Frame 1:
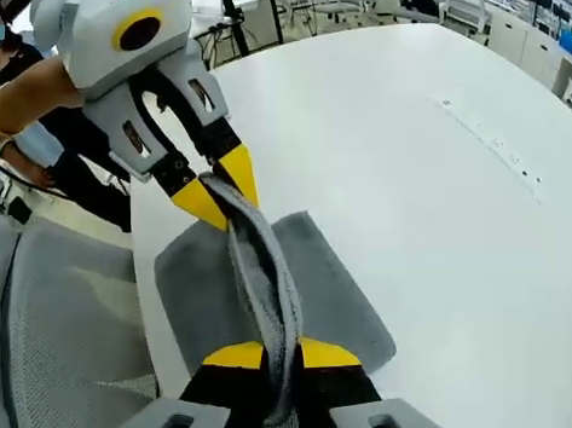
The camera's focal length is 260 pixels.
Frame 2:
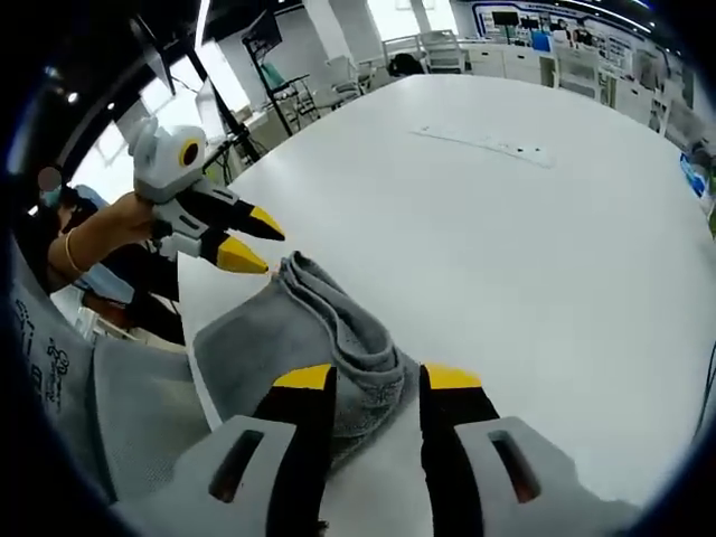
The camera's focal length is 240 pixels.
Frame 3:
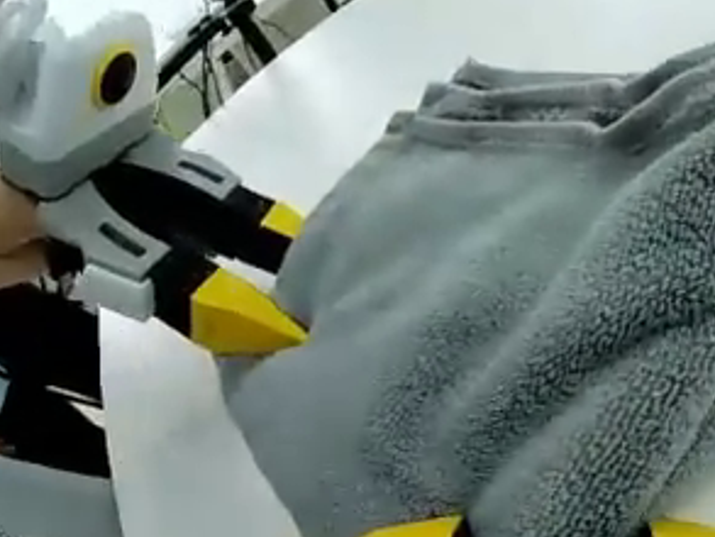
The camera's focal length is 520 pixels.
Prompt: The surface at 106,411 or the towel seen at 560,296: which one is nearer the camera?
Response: the towel seen at 560,296

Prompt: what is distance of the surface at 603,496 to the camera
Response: approx. 8 cm

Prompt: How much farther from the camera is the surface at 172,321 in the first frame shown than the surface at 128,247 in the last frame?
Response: 4 cm

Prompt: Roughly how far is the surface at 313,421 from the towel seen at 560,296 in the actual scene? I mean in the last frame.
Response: approx. 9 cm

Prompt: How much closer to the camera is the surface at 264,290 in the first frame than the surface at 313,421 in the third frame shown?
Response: 3 cm

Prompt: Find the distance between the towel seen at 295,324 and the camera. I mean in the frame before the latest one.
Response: approx. 19 cm

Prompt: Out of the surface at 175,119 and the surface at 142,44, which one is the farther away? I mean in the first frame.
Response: the surface at 175,119

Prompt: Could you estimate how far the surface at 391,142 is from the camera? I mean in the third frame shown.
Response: approx. 22 cm

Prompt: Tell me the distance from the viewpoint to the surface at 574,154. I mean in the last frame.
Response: approx. 14 cm

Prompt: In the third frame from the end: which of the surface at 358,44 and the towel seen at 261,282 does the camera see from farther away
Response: the surface at 358,44

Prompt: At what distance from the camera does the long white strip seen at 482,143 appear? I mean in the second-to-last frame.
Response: approx. 34 cm

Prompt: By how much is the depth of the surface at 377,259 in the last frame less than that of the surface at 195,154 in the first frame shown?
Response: 23 cm

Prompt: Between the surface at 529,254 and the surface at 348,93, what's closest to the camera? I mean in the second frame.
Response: the surface at 529,254

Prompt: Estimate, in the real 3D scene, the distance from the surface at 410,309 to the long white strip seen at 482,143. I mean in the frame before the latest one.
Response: approx. 32 cm

